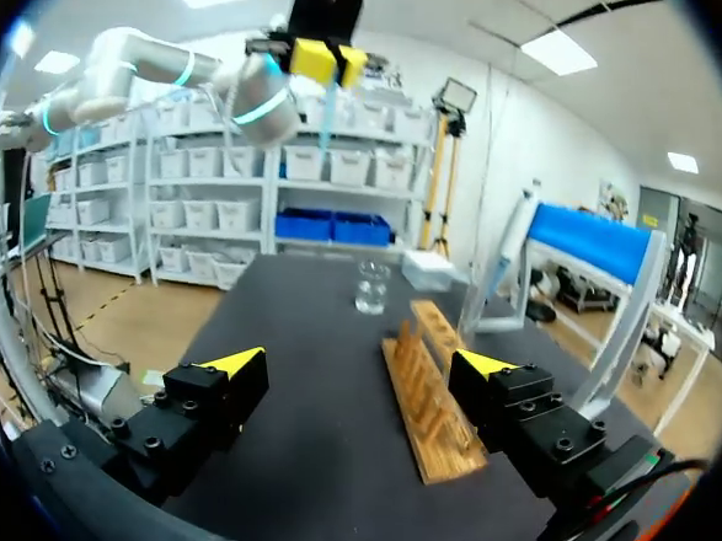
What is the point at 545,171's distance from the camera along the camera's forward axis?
2.450 metres

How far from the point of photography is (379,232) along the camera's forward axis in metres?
1.866

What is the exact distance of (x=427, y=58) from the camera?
6.270 feet

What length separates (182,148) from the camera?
188.3cm

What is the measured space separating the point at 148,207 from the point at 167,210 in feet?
0.831

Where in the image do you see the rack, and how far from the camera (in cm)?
(429, 391), 23.1 cm

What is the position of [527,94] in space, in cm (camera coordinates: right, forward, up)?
(200.8, 209.3, 209.9)

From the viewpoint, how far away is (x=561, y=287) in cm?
257.1

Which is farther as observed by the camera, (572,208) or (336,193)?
(572,208)

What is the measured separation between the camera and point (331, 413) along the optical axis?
0.882 feet

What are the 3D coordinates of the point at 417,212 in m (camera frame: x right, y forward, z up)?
(0.535, 2.372, 0.550)

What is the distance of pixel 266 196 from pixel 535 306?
2.157m

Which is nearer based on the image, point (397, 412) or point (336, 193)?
point (397, 412)

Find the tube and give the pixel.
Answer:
[329,117]

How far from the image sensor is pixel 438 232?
99.17 inches

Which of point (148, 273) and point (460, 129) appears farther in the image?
point (148, 273)

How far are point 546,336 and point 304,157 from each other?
171.6 centimetres

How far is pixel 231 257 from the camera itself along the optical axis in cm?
202.5

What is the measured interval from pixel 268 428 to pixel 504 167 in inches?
119.65
